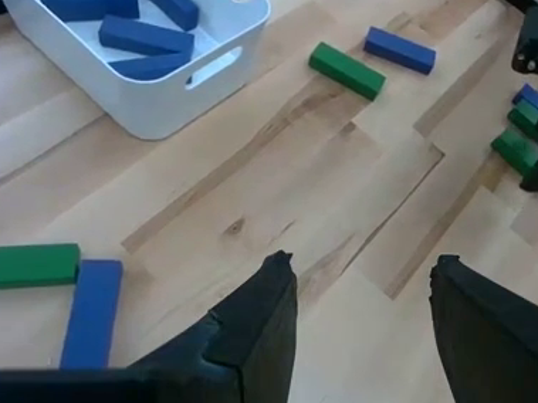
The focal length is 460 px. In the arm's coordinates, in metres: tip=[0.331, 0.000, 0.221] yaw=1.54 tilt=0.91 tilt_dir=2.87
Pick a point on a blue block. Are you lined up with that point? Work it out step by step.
Blue block: at (94, 311)
Spot straight below the gripper: (240, 392)
Gap right in the image ≈ -0.096 m
Gap up in the image ≈ 0.042 m
Image right, in the arm's axes = (cos(yaw), sin(yaw)) = (cos(1.54), sin(1.54)) = (0.031, 1.000)
Image up, in the arm's axes = (-sin(yaw), cos(yaw)) = (-1.000, 0.031)
Move = gap right × image right + gap up × image up = -0.096 × (0.031, 1.000) + 0.042 × (-1.000, 0.031) = (-0.045, -0.095) m
New position = tip + move = (0.331, 0.000) + (-0.045, -0.095) = (0.286, -0.095) m
Length of the move = √((-0.045)² + (-0.095)²) = 0.105 m
Lined up (within 0.02 m)? 0.105 ≥ 0.02, so no
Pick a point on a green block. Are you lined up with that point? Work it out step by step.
Green block: at (22, 266)
Spot straight below the gripper: (240, 392)
Gap right in the image ≈ -0.145 m
Gap up in the image ≈ 0.067 m
Image right, in the arm's axes = (cos(yaw), sin(yaw)) = (cos(1.54), sin(1.54)) = (0.031, 1.000)
Image up, in the arm's axes = (-sin(yaw), cos(yaw)) = (-1.000, 0.031)
Move = gap right × image right + gap up × image up = -0.145 × (0.031, 1.000) + 0.067 × (-1.000, 0.031) = (-0.071, -0.143) m
New position = tip + move = (0.331, 0.000) + (-0.071, -0.143) = (0.260, -0.143) m
Length of the move = √((-0.071)² + (-0.143)²) = 0.160 m
Lined up (within 0.02 m)? 0.160 ≥ 0.02, so no
